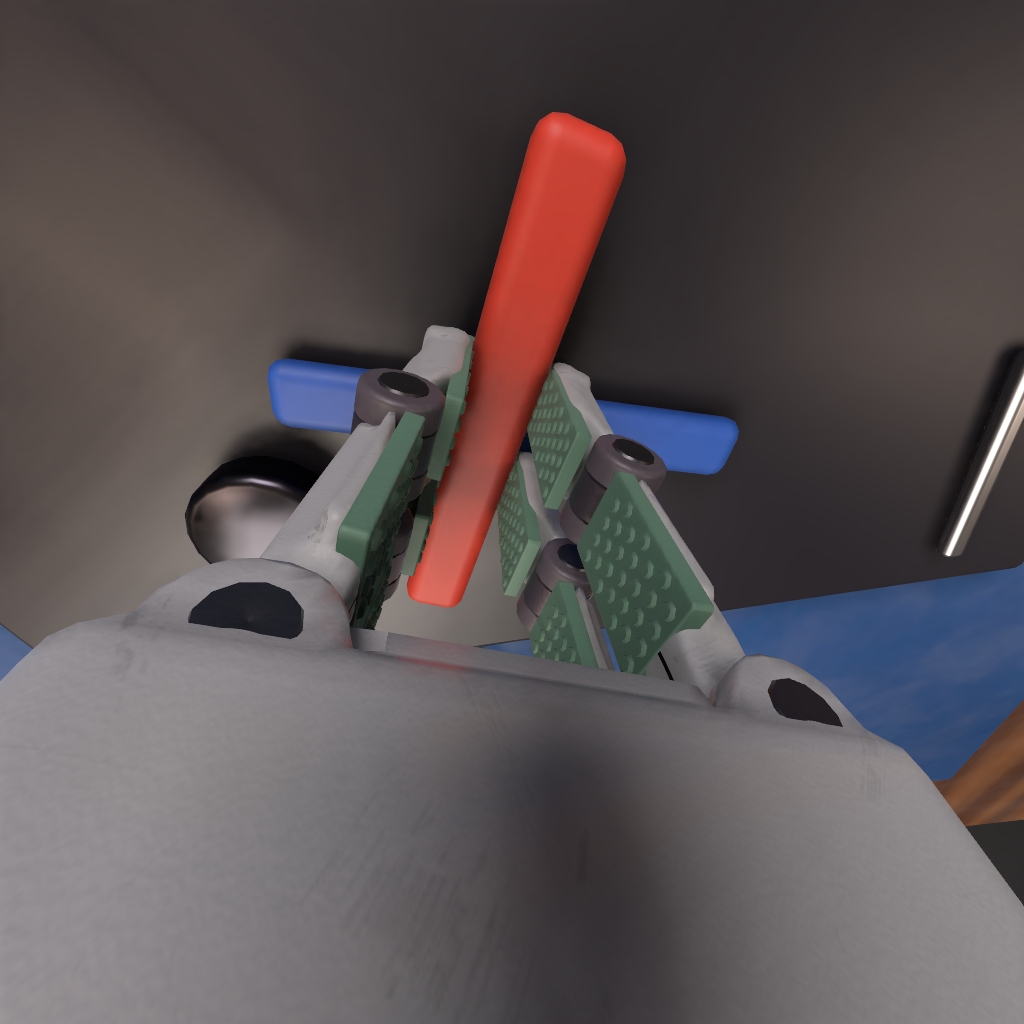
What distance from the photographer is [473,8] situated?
0.097 metres

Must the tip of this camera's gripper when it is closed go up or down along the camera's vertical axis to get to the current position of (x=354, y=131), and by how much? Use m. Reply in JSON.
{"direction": "up", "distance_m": 0.073}

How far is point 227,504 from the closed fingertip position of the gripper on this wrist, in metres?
0.087

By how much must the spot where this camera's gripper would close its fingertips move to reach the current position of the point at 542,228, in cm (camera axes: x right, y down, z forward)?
(1.4, -4.7, -2.6)

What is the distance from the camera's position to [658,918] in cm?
2.8

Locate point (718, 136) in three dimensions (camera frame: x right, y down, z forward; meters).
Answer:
(0.050, -0.091, 0.111)

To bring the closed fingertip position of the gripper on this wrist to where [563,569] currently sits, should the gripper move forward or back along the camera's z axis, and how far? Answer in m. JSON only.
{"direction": "back", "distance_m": 0.023}

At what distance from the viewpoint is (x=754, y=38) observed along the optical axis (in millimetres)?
101

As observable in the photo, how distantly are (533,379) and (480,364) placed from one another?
15 mm

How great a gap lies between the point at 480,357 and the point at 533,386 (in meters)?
0.016

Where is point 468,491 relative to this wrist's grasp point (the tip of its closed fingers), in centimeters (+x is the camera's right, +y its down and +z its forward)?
(-0.6, 1.0, 1.4)

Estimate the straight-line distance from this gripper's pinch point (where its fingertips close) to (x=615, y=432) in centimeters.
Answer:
4.5

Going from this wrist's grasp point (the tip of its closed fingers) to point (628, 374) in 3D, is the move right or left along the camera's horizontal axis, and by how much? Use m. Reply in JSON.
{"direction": "right", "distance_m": 0.044}

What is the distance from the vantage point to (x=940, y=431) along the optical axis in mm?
164

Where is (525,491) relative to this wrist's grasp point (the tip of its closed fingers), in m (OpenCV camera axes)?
(0.011, 0.010, 0.001)

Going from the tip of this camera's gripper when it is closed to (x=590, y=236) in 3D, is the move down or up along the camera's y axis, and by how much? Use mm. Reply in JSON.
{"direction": "up", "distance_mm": 47}

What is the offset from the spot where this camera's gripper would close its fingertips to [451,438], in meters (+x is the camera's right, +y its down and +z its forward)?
(-0.005, 0.001, -0.034)

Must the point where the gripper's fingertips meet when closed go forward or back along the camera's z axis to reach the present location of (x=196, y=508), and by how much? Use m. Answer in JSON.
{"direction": "forward", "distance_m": 0.019}

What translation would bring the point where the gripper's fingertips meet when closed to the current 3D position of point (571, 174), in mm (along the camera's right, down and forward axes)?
(20, -55, -31)

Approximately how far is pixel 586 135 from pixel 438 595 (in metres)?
0.138
